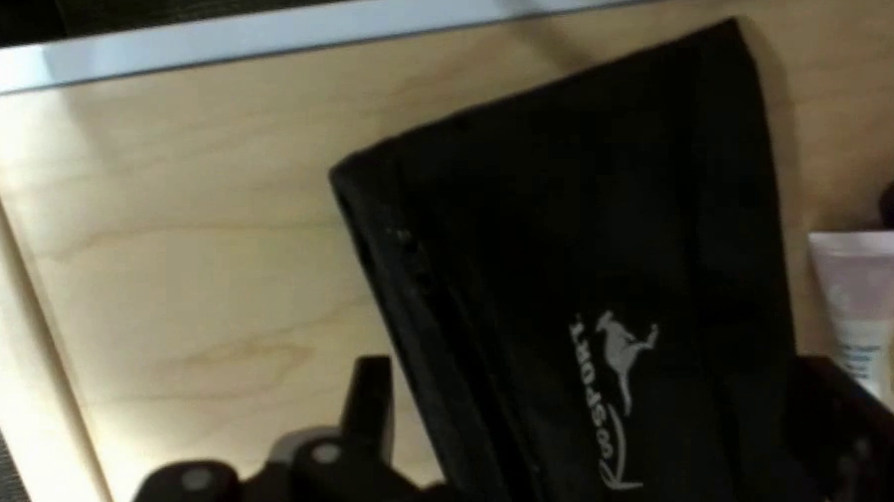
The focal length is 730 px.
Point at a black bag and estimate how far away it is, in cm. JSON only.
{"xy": [565, 214], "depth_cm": 17.0}
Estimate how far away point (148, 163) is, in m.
0.17
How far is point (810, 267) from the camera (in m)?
0.20
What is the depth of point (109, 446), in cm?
19.6
